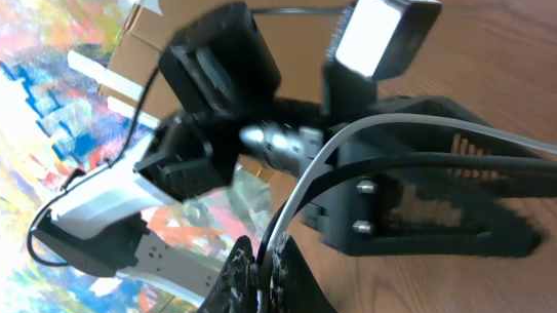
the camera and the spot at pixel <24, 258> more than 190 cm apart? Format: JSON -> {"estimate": false}
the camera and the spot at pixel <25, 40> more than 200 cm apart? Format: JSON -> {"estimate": false}
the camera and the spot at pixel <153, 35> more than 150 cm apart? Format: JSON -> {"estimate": false}
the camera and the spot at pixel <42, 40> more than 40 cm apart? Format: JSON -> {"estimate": true}
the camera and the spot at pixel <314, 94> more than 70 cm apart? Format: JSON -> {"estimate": true}
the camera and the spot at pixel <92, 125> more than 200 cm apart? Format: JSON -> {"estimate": false}
